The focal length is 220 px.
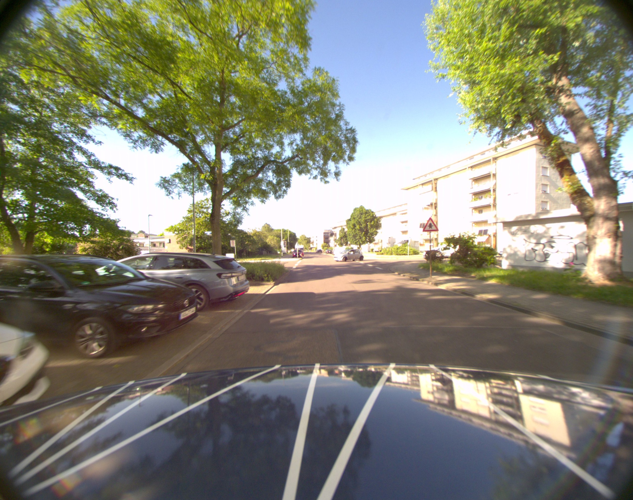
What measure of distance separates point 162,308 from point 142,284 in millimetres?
1581

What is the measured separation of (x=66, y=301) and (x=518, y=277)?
532 inches

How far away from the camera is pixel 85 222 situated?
11950mm

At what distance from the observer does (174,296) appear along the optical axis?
4.32m

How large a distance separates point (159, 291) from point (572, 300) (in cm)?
1022

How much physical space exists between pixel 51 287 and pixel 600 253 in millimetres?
13309

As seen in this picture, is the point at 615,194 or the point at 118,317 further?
the point at 615,194

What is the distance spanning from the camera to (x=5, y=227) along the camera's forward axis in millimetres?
10439

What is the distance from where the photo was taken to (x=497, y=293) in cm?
754

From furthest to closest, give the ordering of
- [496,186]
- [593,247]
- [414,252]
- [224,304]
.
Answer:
[496,186] → [414,252] → [593,247] → [224,304]

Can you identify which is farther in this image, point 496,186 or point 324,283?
point 496,186

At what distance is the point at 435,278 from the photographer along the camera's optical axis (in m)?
11.4

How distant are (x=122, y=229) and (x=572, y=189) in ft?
75.5

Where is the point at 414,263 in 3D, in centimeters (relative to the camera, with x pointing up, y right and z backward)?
(-103, 940, -2167)

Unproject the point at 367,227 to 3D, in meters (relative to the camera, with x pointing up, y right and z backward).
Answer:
(6.55, 12.98, -57.63)

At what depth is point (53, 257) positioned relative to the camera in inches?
583

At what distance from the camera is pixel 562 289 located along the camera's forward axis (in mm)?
6629

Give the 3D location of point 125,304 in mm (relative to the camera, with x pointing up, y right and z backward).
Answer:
(-811, -3031, -3497)

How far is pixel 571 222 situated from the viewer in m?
9.06

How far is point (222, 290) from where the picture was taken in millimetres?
5740

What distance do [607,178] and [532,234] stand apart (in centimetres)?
419

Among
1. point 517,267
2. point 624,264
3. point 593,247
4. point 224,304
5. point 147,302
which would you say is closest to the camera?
point 147,302

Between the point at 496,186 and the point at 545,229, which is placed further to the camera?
the point at 496,186
